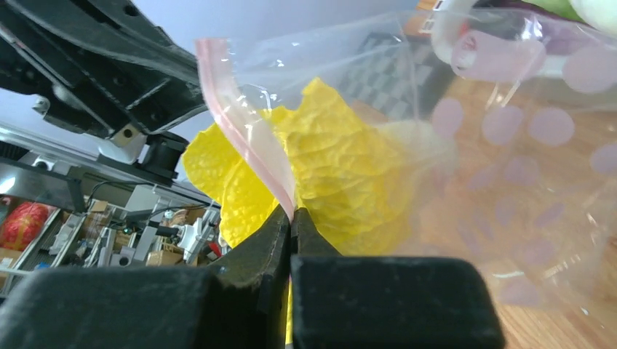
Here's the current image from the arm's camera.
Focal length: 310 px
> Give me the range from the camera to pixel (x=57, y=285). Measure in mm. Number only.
32
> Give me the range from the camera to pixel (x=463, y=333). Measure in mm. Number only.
29
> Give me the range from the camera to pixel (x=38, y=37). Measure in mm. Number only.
172
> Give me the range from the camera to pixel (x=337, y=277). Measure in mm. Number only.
33
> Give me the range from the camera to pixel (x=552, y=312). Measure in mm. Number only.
306
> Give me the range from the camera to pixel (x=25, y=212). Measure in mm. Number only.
3764
